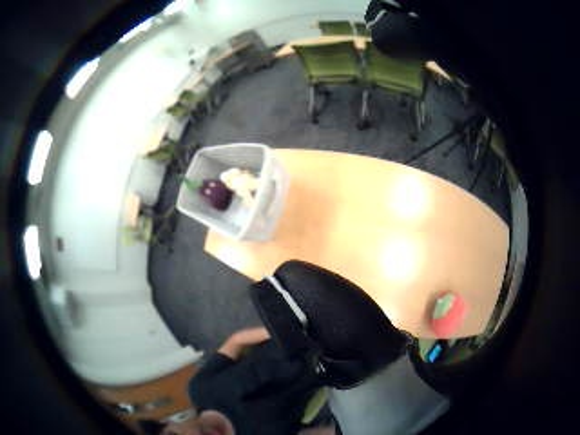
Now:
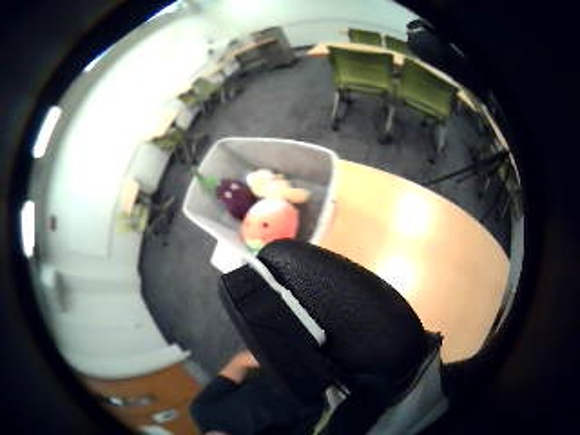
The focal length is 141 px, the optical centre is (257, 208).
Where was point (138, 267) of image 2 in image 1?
[147, 276]
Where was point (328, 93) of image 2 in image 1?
[305, 88]
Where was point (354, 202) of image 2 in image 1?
[302, 175]
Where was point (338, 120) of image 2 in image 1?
[316, 113]
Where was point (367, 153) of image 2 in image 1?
[347, 140]
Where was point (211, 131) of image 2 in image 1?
[201, 139]
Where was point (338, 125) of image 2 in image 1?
[317, 118]
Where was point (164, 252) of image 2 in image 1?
[170, 259]
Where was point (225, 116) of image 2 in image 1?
[214, 123]
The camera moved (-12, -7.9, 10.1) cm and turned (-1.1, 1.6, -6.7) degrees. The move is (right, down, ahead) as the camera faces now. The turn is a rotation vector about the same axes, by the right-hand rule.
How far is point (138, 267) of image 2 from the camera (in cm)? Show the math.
Match in image 1: (147, 276)
Lens distortion: too large to triangulate
Estimated depth ≈ 223.1 cm
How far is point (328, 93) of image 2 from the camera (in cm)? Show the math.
Match in image 1: (305, 88)
Lens distortion: too large to triangulate
Estimated depth ≈ 129.5 cm
